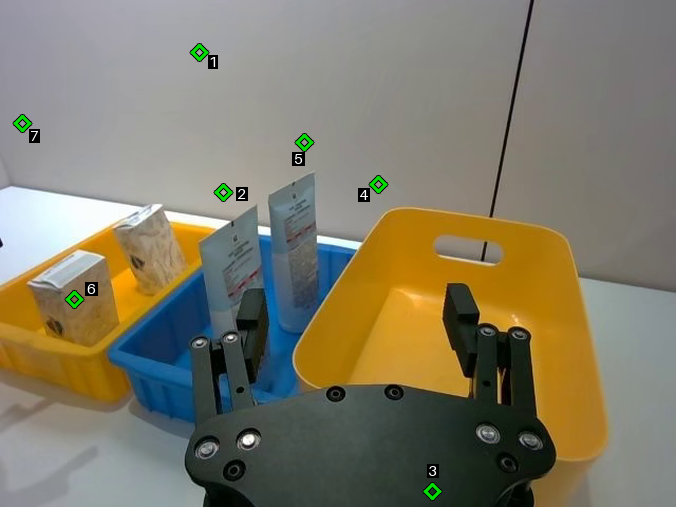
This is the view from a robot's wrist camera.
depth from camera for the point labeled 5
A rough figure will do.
25 inches
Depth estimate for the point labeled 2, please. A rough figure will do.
29 inches
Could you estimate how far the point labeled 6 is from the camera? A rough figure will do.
15 inches
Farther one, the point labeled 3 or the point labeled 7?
the point labeled 7
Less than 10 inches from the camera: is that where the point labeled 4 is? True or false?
false
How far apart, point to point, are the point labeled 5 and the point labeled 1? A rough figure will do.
8 inches
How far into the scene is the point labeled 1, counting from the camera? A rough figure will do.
24 inches
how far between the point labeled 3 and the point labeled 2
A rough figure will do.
27 inches
